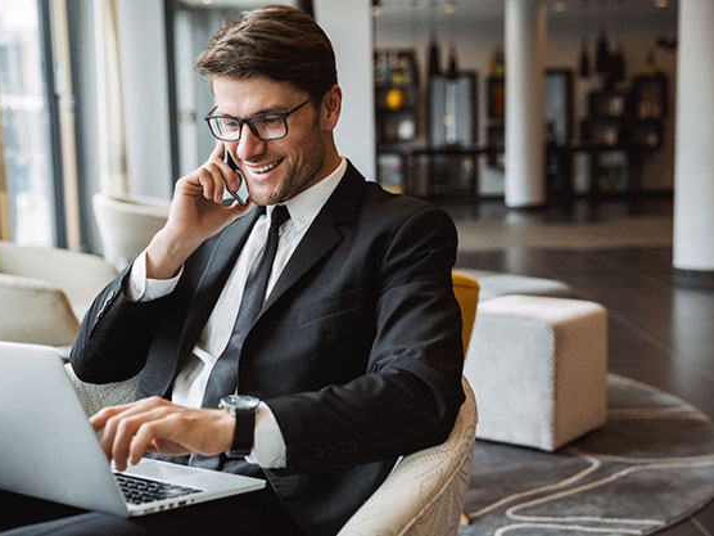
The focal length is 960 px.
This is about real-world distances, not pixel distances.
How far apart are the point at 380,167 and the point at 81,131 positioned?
35.5ft

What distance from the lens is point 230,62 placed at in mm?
1652

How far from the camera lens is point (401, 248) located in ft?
5.48

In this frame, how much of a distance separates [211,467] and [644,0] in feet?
50.5

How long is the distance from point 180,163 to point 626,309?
14.8ft

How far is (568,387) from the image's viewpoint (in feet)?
12.2

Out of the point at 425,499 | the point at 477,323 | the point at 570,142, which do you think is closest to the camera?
the point at 425,499

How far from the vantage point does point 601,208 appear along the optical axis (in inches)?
614

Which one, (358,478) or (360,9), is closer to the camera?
(358,478)

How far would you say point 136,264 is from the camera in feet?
5.90

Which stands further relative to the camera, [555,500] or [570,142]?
[570,142]

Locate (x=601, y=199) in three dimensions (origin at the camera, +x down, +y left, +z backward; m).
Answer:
(-1.27, -4.55, -17.80)

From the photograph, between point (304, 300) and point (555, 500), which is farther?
point (555, 500)

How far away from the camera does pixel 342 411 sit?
142 cm

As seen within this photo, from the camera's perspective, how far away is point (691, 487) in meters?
3.27

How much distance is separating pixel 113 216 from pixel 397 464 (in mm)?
3930

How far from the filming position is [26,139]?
7.61m

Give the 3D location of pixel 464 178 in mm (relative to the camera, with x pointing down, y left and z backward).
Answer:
(-1799, -2146, -19158)

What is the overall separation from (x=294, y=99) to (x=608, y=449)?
2501 millimetres

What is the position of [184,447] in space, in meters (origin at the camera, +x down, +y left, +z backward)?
(0.25, 0.24, -1.36)

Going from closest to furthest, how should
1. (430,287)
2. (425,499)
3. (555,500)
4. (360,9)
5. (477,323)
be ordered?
1. (425,499)
2. (430,287)
3. (555,500)
4. (477,323)
5. (360,9)

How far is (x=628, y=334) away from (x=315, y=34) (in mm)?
4581

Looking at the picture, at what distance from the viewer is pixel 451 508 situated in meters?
1.46
